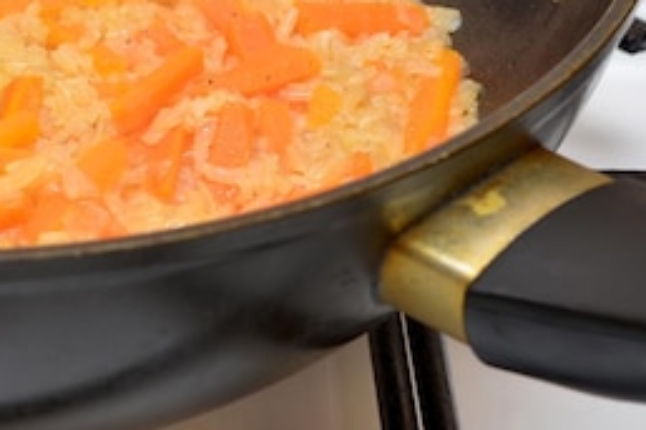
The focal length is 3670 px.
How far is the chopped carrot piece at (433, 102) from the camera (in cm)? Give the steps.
Endpoints: (446, 49), (420, 152)
Physical span ≈ 2.1 cm
Apparent span = √((446 - 420)² + (152 - 49)²) = 106 px
Depth = focal length · physical span / apparent span = 3670 · 2.1 / 106 = 72.7 cm
